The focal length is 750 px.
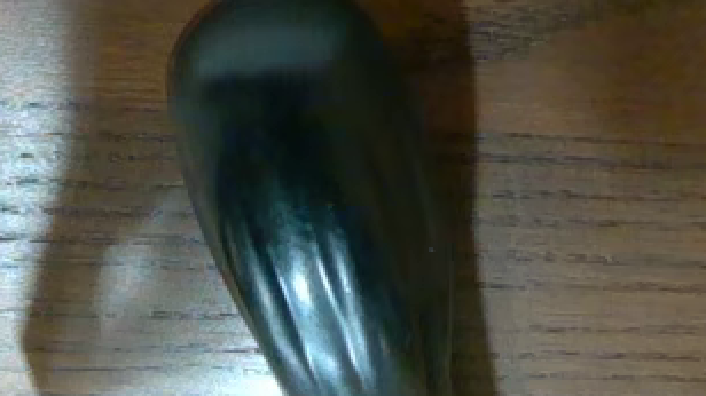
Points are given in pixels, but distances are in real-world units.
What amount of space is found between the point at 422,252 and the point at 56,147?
4.3 centimetres

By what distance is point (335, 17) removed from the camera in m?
0.062

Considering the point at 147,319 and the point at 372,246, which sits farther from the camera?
the point at 147,319

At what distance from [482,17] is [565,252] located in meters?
0.029

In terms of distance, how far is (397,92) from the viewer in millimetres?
65

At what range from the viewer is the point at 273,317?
6.7 centimetres

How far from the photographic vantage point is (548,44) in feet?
0.236

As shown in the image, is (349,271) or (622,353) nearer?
(349,271)

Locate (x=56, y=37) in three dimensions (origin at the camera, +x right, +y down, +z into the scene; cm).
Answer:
(-3.0, -1.6, 7.6)

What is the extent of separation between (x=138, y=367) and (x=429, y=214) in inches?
1.97

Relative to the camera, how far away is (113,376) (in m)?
0.099

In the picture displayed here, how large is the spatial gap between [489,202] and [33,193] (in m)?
0.052

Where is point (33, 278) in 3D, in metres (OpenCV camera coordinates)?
(-0.040, 0.010, 0.091)

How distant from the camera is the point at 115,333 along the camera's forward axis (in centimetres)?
9.5

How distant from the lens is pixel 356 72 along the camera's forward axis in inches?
2.43

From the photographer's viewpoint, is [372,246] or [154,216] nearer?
[372,246]

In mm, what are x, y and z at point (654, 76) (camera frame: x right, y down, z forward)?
(29, -12, 73)

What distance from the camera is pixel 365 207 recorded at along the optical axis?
0.208ft

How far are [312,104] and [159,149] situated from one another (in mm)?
27

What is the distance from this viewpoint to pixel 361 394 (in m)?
0.071
